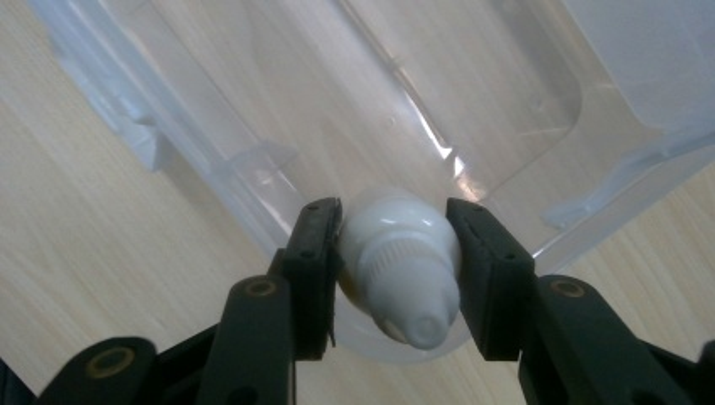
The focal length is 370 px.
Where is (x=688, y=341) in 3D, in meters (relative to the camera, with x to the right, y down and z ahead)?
(0.231, 0.097, 0.253)

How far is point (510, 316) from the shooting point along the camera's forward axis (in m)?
0.075

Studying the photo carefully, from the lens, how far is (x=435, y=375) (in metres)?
0.248

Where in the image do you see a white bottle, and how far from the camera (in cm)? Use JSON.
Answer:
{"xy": [398, 260], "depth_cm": 7.6}

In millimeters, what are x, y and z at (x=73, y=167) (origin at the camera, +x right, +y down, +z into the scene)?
(-173, -21, 223)

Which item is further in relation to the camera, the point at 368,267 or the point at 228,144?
the point at 228,144

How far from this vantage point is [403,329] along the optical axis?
69 millimetres

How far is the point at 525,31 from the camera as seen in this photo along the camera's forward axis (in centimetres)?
22.4

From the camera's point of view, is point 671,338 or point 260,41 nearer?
point 260,41

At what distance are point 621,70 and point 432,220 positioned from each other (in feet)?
0.730

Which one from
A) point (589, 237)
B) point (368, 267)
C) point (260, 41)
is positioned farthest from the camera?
point (589, 237)

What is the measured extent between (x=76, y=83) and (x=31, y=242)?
103 mm

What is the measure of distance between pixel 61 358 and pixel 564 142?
35.3 centimetres

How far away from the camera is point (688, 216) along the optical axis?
0.243m

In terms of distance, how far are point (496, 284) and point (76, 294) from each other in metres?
0.263

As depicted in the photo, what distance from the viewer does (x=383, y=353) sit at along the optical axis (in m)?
0.245

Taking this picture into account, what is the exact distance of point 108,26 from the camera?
8.37 inches

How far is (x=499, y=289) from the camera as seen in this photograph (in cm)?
7.5
